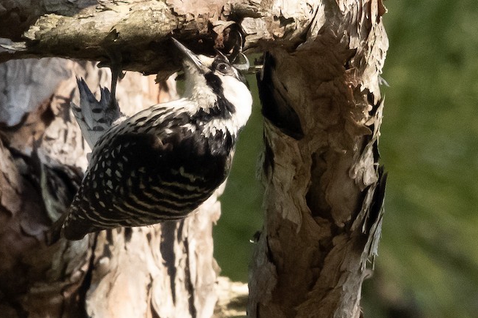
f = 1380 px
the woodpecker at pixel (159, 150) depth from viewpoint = 72.2 cm
